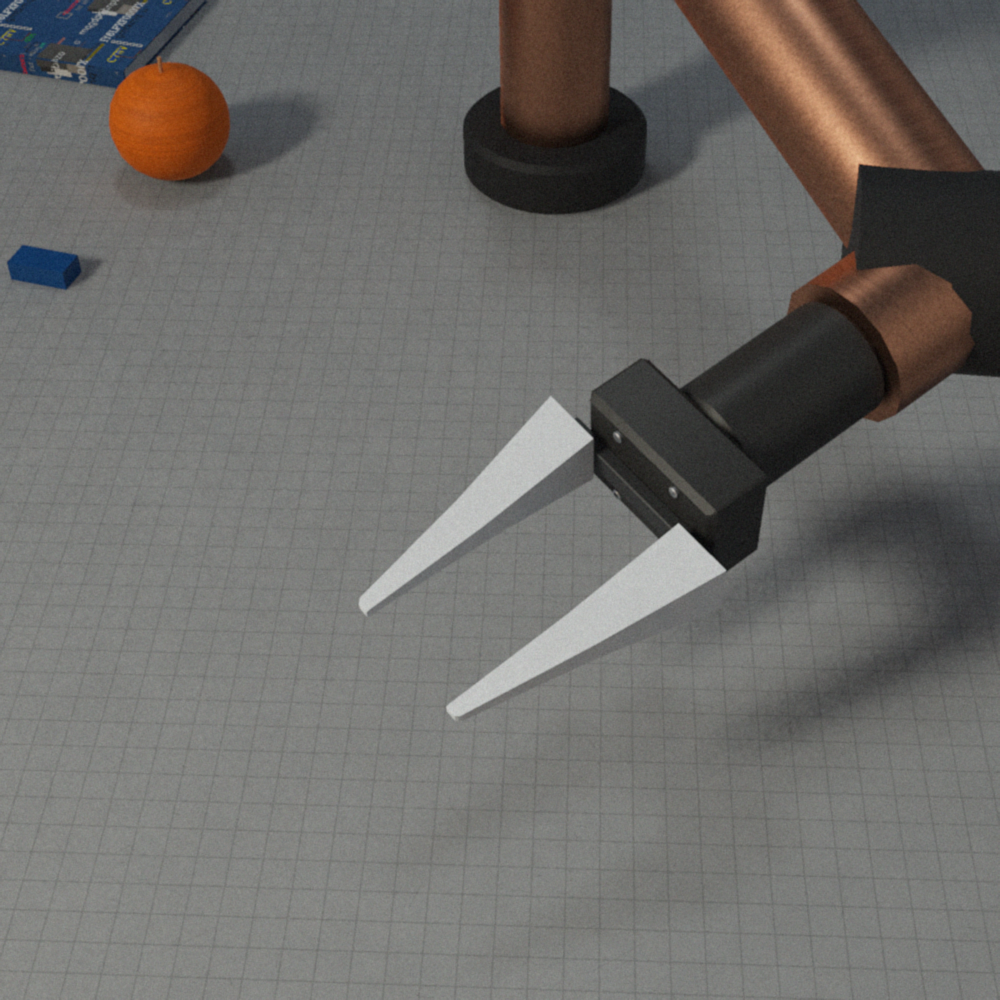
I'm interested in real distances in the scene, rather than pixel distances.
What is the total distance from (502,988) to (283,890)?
102 mm

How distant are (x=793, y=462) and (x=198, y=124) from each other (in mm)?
516

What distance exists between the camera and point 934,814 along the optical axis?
720 mm

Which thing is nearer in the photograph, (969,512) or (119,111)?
(969,512)

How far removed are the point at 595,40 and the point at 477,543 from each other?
0.44m

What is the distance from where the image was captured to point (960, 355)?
71.1 cm

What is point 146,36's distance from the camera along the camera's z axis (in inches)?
47.07

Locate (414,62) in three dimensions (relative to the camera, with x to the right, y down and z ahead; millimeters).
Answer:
(-60, -309, 1192)

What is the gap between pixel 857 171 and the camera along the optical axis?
2.412 feet

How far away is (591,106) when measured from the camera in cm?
103.1

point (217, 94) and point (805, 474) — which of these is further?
point (217, 94)

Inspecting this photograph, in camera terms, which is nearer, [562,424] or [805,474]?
[562,424]

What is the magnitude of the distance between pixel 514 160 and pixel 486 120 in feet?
0.16

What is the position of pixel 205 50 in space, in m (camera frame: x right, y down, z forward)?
(-0.211, -0.322, 1.209)

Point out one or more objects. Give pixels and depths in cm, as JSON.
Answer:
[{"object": "block", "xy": [44, 267], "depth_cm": 99.8}]

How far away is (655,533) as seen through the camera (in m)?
0.70

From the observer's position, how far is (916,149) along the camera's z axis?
28.59 inches

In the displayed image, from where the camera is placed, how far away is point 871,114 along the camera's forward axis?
0.74 metres
